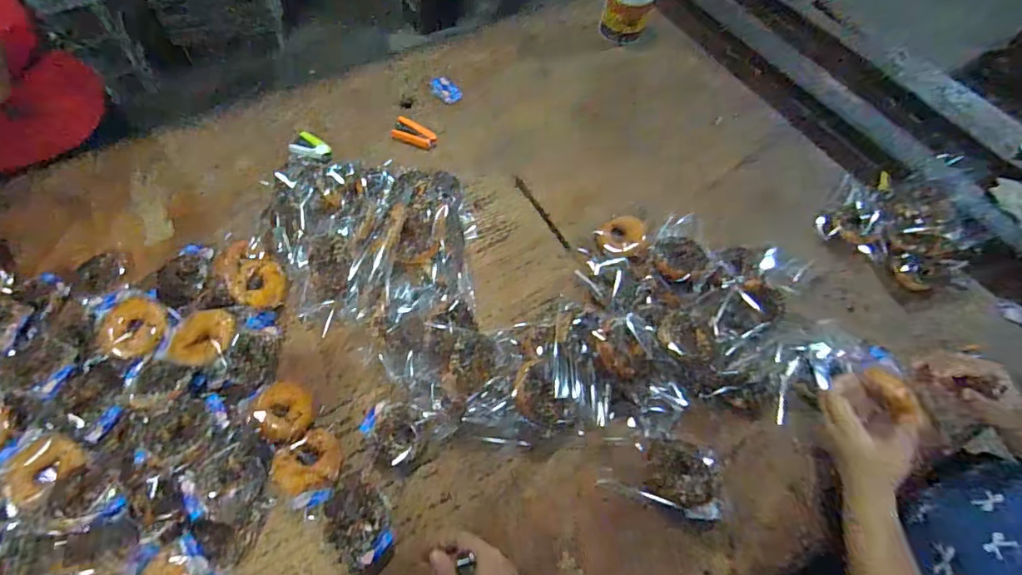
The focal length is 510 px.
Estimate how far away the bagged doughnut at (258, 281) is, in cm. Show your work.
Edges: (230, 284), (287, 284)
Actual size ≈ 9.8 cm
Size in the image = 287 - 230 = 57 px
Distance = focal length · actual size / size in the image = 510 · 9.8 / 57 = 87.7 cm
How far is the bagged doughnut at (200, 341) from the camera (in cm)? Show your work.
Edges: (170, 338), (233, 338)
Actual size ≈ 9.8 cm
Size in the image = 233 - 170 = 63 px
Distance = focal length · actual size / size in the image = 510 · 9.8 / 63 = 79.3 cm
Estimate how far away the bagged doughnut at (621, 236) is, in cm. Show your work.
Edges: (593, 234), (647, 234)
Actual size ≈ 10.1 cm
Size in the image = 647 - 593 = 54 px
Distance = focal length · actual size / size in the image = 510 · 10.1 / 54 = 95.4 cm
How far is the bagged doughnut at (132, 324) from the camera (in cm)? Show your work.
Edges: (98, 327), (168, 327)
Actual size ≈ 11.0 cm
Size in the image = 168 - 98 = 70 px
Distance = focal length · actual size / size in the image = 510 · 11.0 / 70 = 80.1 cm
